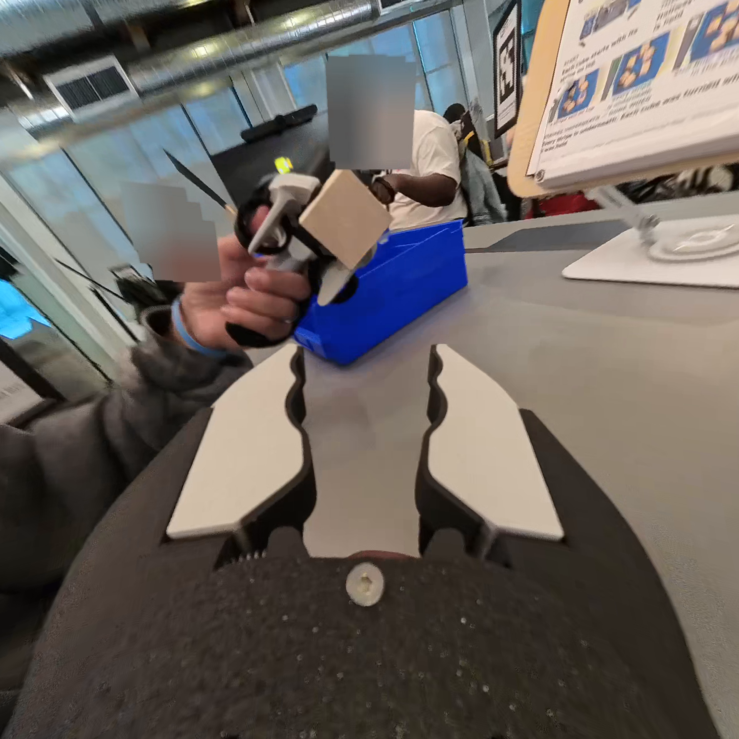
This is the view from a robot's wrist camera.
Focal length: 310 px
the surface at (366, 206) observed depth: 17 cm
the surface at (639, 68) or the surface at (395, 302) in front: the surface at (639, 68)
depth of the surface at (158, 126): 398 cm
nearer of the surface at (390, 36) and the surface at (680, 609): the surface at (680, 609)
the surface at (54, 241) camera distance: 386 cm
